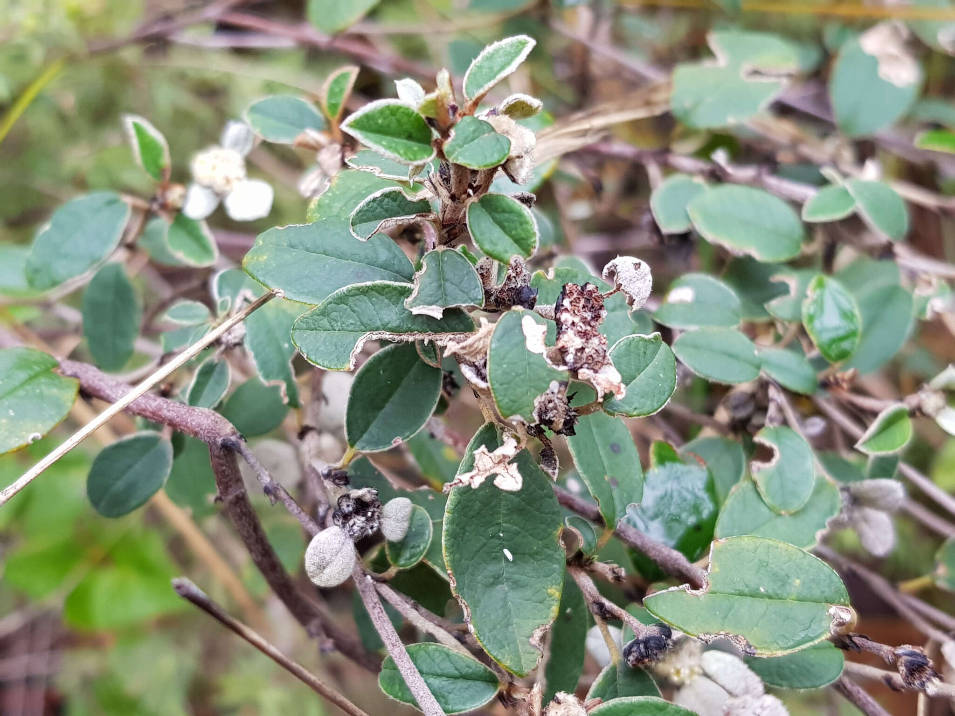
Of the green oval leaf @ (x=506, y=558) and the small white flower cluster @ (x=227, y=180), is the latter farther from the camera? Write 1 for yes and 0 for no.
1
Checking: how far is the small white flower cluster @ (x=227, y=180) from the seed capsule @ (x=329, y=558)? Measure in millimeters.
About 66 mm.
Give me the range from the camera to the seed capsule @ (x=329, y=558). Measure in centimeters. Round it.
10 cm, roughly.
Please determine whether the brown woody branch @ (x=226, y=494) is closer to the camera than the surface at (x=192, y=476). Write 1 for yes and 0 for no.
1
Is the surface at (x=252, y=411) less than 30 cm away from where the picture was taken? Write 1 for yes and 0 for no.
1
